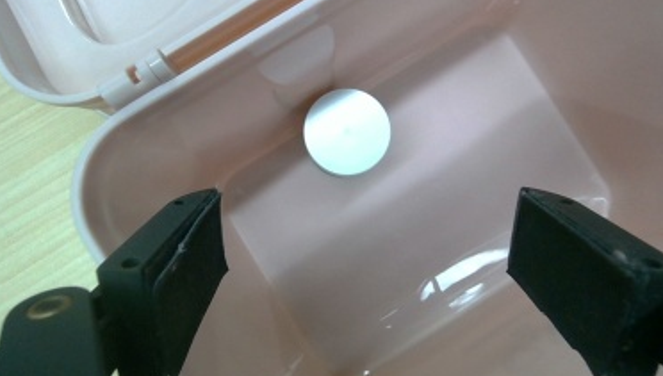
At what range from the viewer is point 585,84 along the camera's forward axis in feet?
0.694

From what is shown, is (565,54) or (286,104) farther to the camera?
(565,54)

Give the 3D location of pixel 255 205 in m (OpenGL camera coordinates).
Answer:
(-0.045, -0.010, -0.227)

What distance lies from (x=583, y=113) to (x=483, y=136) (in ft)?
0.183

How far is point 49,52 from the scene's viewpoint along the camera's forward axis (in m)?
0.126

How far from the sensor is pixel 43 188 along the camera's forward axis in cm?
22.4

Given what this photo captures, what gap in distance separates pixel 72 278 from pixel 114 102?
6.68 inches

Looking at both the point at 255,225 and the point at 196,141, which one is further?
the point at 255,225

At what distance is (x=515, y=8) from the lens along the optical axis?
225 mm

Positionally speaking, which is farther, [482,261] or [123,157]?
[482,261]

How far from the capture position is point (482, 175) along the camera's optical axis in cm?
23.2

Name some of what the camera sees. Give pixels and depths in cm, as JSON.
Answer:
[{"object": "white-capped bottle", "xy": [348, 132], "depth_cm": 17.9}]

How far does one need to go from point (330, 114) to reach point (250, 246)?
3.75 inches

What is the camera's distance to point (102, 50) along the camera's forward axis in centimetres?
12.7

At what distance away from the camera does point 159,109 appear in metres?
0.113

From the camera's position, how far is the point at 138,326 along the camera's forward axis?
0.066m

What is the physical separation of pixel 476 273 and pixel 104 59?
214 mm

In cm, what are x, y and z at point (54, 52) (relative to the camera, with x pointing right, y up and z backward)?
(-9.3, 4.5, -12.6)
